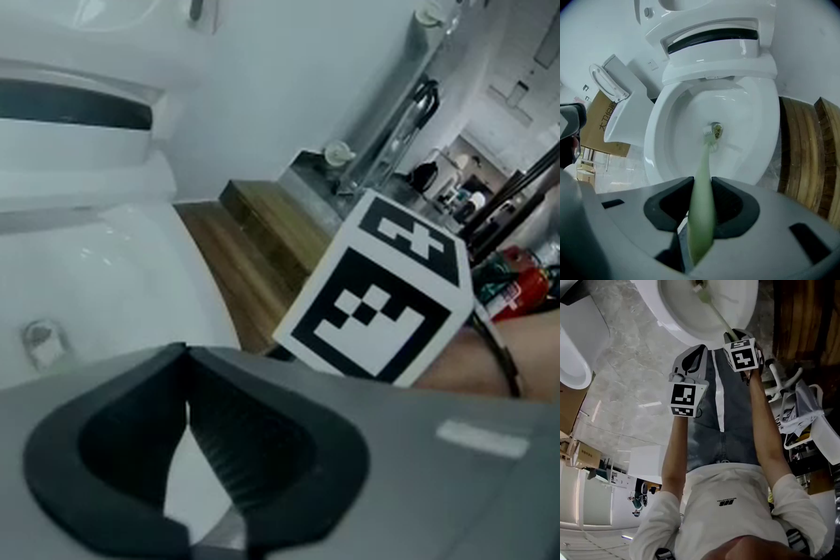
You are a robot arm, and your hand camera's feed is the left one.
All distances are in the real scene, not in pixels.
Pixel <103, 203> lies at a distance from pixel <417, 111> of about 151.4 centimetres.
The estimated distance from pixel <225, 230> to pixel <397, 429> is 101.1 centimetres.
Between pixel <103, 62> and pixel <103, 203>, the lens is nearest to pixel <103, 62>.
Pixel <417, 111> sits 127.8 centimetres from the camera.
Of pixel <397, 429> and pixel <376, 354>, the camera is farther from pixel <376, 354>.
